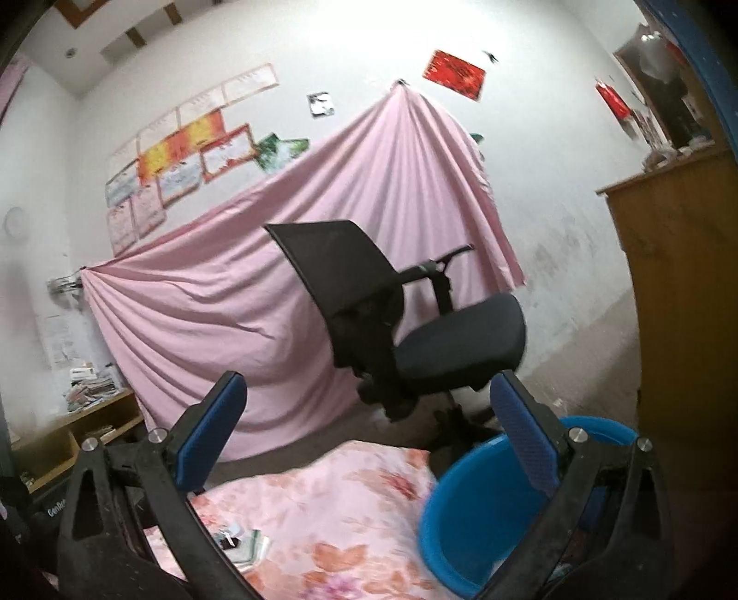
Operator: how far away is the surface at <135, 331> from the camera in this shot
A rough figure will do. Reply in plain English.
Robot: In camera coordinates, the surface at <135, 331> has a depth of 96 centimetres.
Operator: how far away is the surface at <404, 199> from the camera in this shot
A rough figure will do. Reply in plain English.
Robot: In camera coordinates, the surface at <404, 199> has a depth of 111 centimetres.
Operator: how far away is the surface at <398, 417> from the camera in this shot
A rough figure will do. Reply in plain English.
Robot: In camera coordinates, the surface at <398, 417> has a depth of 59 centimetres.
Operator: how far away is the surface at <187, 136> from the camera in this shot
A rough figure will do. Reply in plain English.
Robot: In camera coordinates, the surface at <187, 136> has a depth of 107 centimetres.
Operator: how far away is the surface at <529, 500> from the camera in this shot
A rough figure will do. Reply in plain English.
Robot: In camera coordinates, the surface at <529, 500> has a depth of 30 centimetres.
